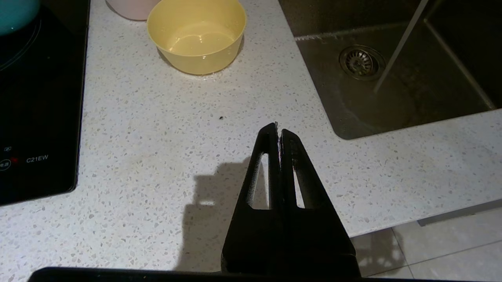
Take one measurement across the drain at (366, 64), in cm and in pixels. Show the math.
Real span ≈ 10.7 cm
Edges: (341, 52), (381, 72)
Span in pixels = √((381 - 341)² + (72 - 52)²) = 45 px
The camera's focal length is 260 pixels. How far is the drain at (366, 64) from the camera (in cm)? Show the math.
Depth = focal length × real span / span in pixels = 260 × 10.7 / 45 = 61.8 cm
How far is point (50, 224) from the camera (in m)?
0.247
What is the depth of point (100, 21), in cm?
35.3
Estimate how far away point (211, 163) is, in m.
0.276
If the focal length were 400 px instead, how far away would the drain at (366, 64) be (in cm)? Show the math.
Depth = focal length × real span / span in pixels = 400 × 10.7 / 45 = 95.1 cm
